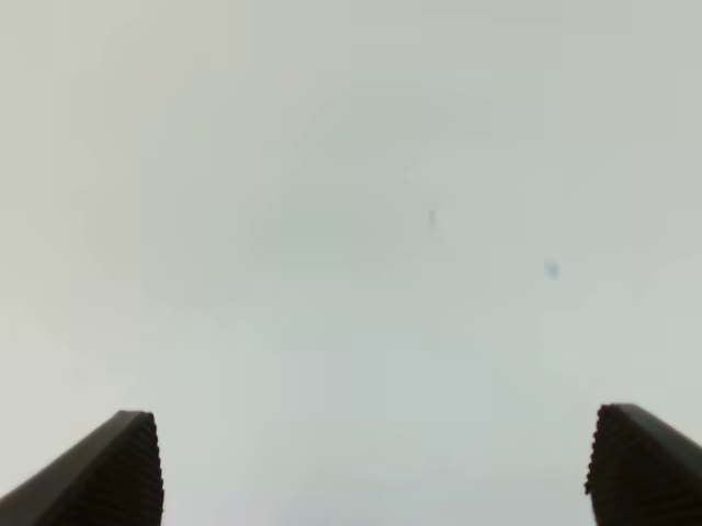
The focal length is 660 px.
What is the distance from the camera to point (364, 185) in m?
0.365

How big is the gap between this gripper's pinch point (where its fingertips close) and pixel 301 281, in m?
0.247

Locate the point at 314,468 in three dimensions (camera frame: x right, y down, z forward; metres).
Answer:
(-0.024, 0.113, 0.374)

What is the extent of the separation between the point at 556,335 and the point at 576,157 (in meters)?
0.099

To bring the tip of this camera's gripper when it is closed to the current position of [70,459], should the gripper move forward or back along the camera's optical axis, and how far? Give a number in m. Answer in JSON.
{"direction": "back", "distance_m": 0.026}

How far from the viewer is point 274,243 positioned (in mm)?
366

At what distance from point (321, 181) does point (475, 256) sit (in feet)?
0.310

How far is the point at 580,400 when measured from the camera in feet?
1.226

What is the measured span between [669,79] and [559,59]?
61 millimetres

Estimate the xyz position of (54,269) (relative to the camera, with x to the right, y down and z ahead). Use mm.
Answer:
(-164, 1, 363)

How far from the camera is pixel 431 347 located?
0.370 meters

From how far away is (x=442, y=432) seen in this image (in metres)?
0.374

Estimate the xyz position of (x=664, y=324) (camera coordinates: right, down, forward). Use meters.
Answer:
(0.170, 0.032, 0.372)

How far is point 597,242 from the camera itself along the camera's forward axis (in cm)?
36.9

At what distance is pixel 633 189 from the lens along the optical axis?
368 millimetres

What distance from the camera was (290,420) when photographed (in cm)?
37.2

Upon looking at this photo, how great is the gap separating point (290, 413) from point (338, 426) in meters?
0.028

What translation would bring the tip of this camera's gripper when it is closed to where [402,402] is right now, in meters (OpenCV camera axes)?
(0.022, 0.046, 0.249)

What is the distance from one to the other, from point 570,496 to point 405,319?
5.39 inches

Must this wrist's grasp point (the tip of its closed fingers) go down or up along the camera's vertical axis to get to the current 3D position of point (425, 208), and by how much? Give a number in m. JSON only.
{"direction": "up", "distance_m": 0.062}

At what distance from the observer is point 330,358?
1.214 feet

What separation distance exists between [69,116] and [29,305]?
4.10 inches
